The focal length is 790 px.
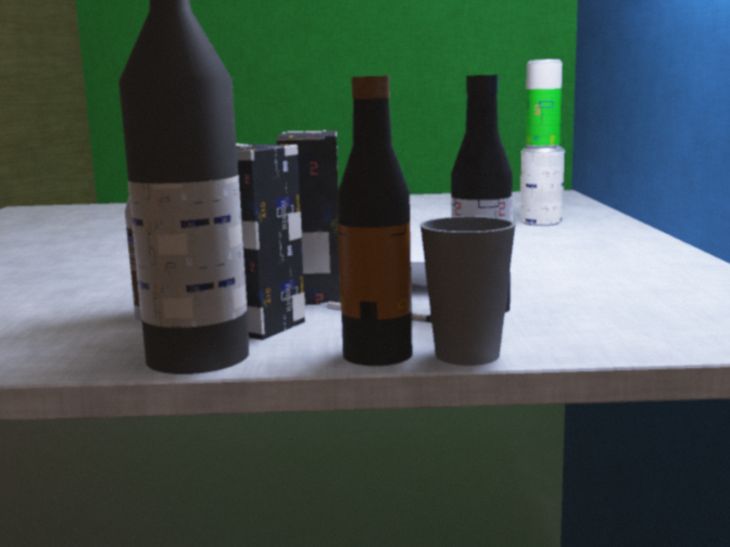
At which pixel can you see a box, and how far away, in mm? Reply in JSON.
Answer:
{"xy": [317, 213], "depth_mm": 815}

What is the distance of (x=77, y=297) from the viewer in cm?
89.6

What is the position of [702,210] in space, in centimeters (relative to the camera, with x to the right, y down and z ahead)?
(44.3, -8.4, 103.9)

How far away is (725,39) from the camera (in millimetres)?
961

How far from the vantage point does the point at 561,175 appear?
1247 mm

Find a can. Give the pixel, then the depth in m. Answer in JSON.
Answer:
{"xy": [542, 187], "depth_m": 1.240}

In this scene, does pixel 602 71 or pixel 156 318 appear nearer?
pixel 156 318

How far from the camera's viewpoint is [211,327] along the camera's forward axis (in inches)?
25.13

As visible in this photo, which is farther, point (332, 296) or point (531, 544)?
point (531, 544)

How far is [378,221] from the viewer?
0.620 m

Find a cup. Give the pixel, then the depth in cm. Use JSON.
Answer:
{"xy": [467, 284], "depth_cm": 62.0}

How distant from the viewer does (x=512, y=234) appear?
0.626 metres

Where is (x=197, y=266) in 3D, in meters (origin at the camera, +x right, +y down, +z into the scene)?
(-0.132, -0.006, 0.624)

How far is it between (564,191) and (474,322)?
3.588 ft

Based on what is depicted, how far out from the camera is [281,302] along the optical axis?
2.427 feet

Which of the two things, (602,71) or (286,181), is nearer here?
(286,181)

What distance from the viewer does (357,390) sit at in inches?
24.82

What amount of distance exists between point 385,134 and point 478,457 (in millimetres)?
1974

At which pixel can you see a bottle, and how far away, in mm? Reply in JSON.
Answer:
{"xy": [374, 237], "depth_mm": 623}

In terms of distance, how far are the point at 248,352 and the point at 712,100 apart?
690mm

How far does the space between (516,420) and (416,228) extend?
1.605 m
